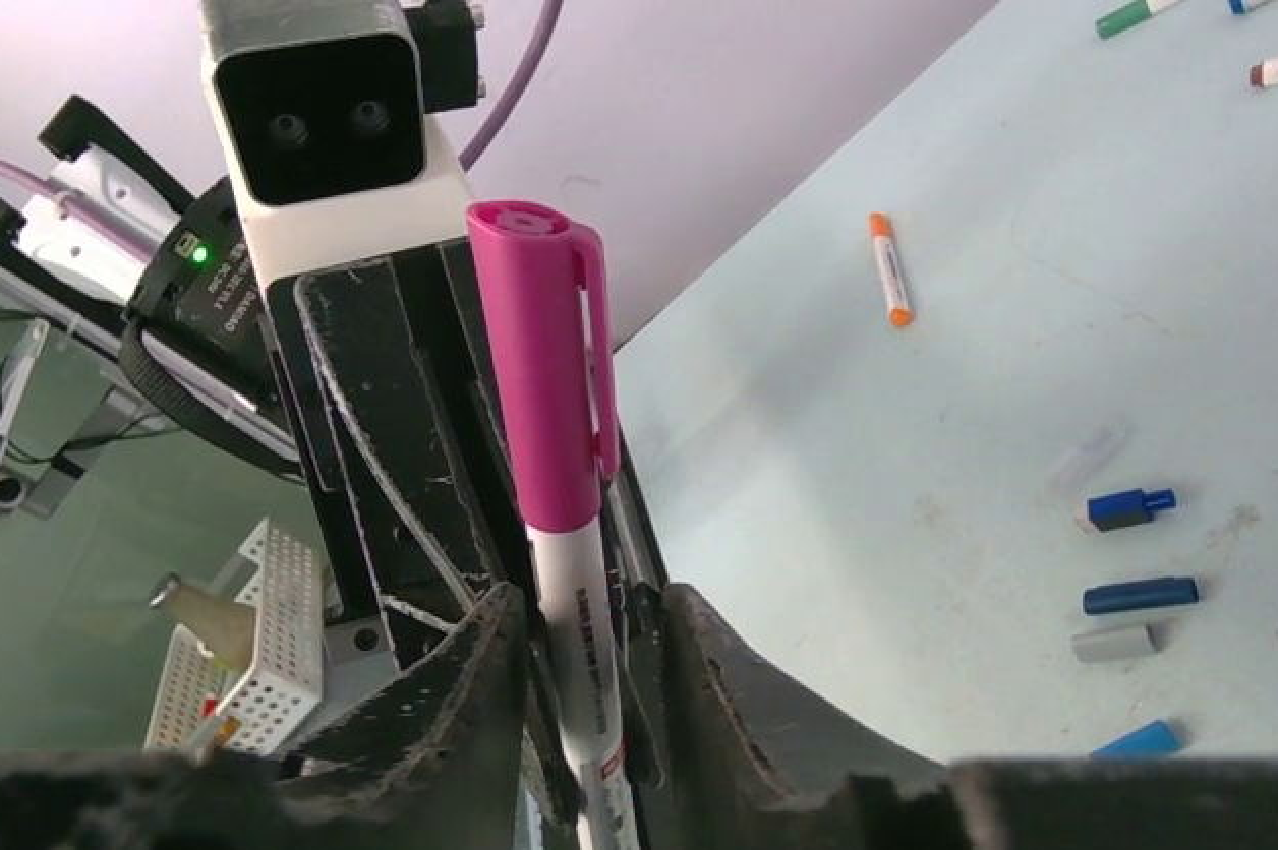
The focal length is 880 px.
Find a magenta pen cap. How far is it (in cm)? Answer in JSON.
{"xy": [536, 249], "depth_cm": 9.0}
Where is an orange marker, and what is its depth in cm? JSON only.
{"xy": [878, 218], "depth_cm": 64.1}
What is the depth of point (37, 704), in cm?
140.2
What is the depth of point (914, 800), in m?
0.036
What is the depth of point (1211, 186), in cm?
46.0
